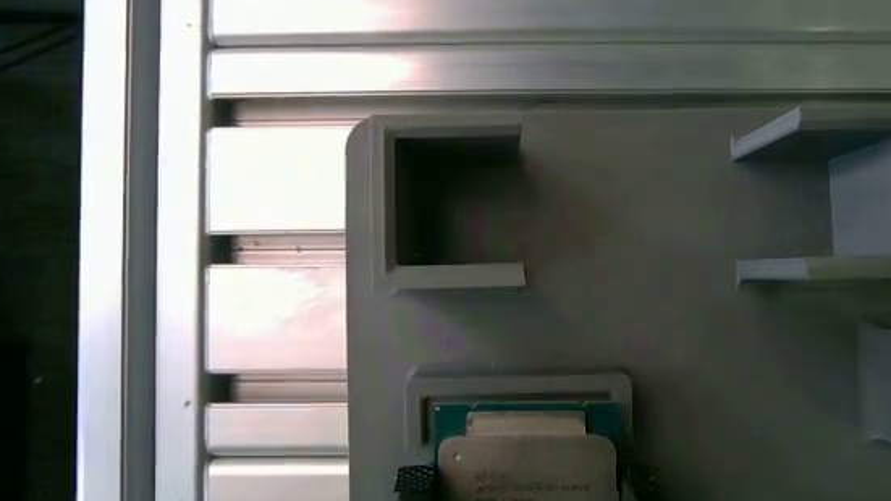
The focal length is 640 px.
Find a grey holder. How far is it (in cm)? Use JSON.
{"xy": [885, 159], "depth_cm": 15.3}
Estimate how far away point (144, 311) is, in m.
0.185
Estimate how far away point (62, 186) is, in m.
1.044
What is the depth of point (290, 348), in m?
0.183
